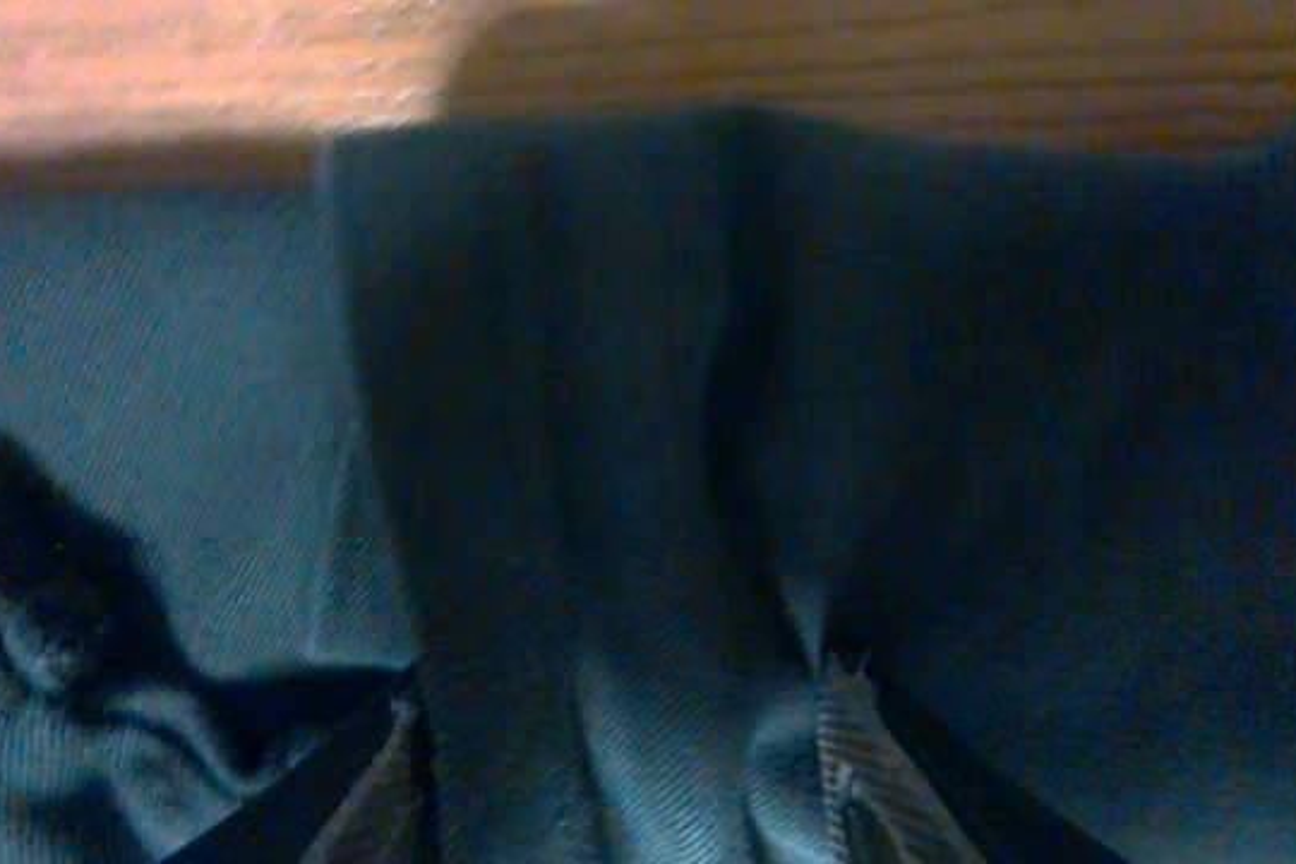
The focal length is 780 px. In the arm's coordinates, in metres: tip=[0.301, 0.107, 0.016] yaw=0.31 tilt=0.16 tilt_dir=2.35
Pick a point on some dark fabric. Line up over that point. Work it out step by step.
Dark fabric: at (632, 409)
Where the gripper would land: (632, 714)
Gap right in the image ~ -0.001 m
Gap up in the image ~ 0.037 m
Image right, in the arm's axes = (cos(yaw), sin(yaw)) = (cos(0.31), sin(0.31)) = (0.952, 0.305)
Image up, in the arm's axes = (-sin(yaw), cos(yaw)) = (-0.305, 0.952)
Move = gap right * image right + gap up * image up = -0.001 * (0.952, 0.305) + 0.037 * (-0.305, 0.952) = (-0.012, 0.035) m
Target = tip + move = (0.301, 0.107) + (-0.012, 0.035) = (0.289, 0.142) m
Length of the move = sqrt((-0.012)**2 + 0.035**2) = 0.037 m
Lined up before the move (within 0.02 m)? 0.037 >= 0.02, so no
